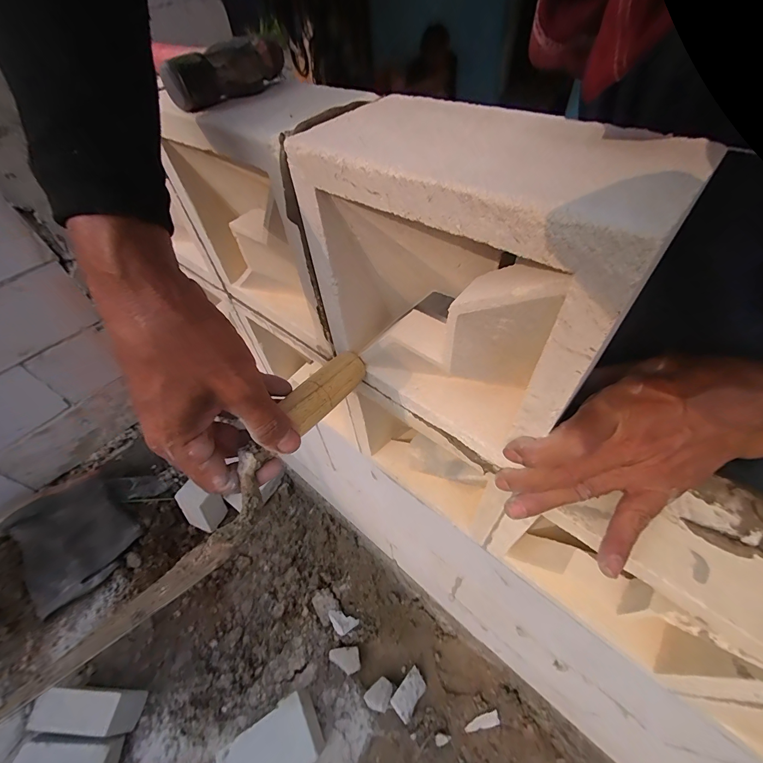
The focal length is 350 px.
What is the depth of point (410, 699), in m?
0.773
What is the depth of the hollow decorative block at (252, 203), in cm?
33.7
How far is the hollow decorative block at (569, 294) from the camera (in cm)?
24.5
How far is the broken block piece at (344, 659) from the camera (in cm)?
84.9
